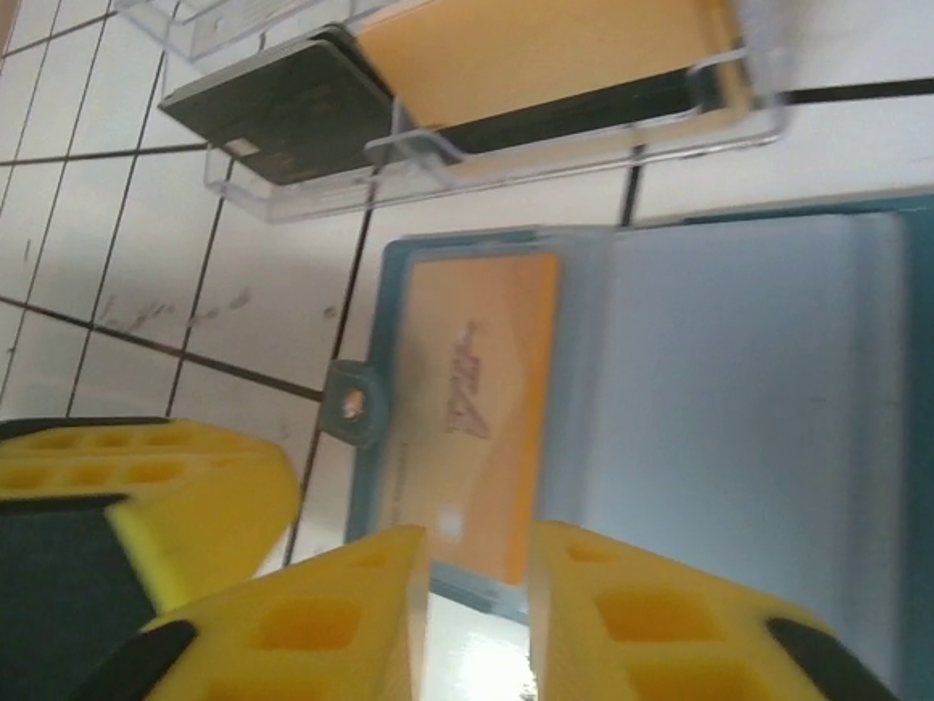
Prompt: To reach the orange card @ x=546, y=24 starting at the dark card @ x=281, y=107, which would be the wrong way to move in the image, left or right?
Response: left

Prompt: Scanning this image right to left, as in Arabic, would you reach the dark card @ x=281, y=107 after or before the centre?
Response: after

